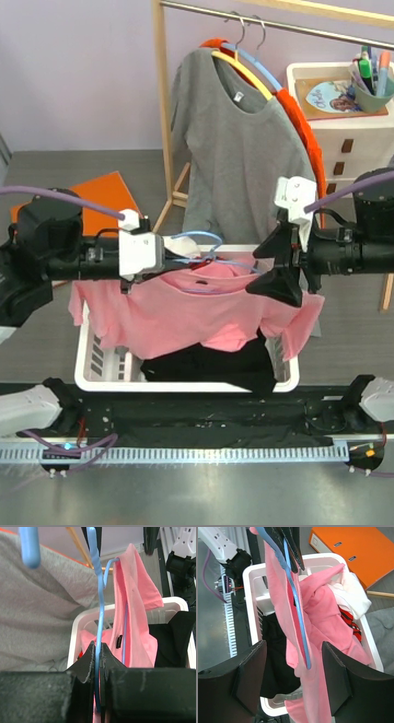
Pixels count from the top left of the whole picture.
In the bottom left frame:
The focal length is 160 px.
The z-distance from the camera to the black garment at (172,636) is 15.7 inches.
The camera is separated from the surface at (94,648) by 5.0 inches.
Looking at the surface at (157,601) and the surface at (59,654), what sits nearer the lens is the surface at (157,601).
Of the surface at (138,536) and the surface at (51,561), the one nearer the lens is the surface at (51,561).
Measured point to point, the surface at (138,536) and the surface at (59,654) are 24.7 inches apart.
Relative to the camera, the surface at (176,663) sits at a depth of 14.8 inches.
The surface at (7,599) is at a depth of 13.4 inches.
